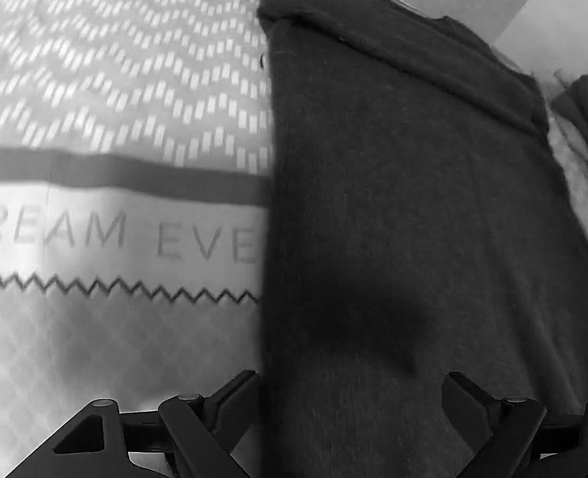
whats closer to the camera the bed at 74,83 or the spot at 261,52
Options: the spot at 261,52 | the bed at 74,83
the bed at 74,83
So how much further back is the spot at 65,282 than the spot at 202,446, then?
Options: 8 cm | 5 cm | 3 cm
8 cm
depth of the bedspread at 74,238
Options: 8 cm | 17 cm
17 cm
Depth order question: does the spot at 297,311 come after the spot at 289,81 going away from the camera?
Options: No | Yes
No
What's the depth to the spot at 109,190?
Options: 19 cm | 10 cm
19 cm
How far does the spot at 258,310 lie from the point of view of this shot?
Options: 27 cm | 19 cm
19 cm
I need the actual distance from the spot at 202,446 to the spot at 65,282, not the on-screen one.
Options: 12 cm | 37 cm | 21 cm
12 cm
